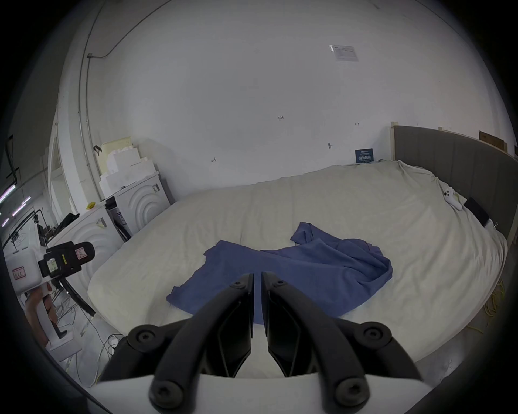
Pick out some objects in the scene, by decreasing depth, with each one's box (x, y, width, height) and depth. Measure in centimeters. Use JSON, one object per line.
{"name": "dark blue box", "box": [355, 148, 19, 15], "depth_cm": 105.0}
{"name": "white washing machine", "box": [107, 172, 64, 64], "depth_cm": 100.0}
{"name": "blue cloth garment", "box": [166, 222, 226, 102], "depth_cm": 29.8}

